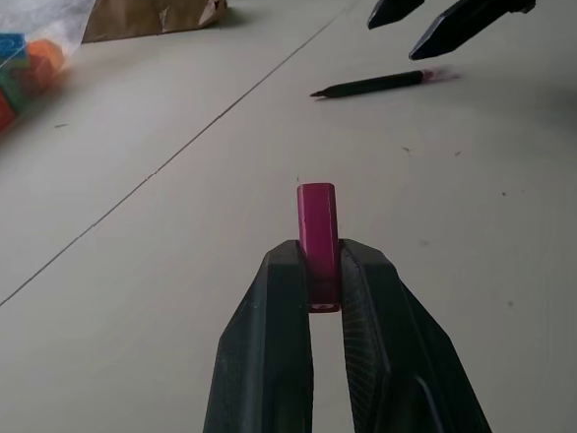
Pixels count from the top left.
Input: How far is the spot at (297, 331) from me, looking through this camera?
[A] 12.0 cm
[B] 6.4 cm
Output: B
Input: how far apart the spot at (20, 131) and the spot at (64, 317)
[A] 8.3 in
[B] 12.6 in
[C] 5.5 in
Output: A
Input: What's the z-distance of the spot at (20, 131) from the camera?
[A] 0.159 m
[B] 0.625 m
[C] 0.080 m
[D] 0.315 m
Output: D
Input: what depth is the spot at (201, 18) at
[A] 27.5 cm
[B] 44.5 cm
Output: B
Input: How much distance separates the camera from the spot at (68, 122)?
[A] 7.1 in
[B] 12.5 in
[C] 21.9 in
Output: B
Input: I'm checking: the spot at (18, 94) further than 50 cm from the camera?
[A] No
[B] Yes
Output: A
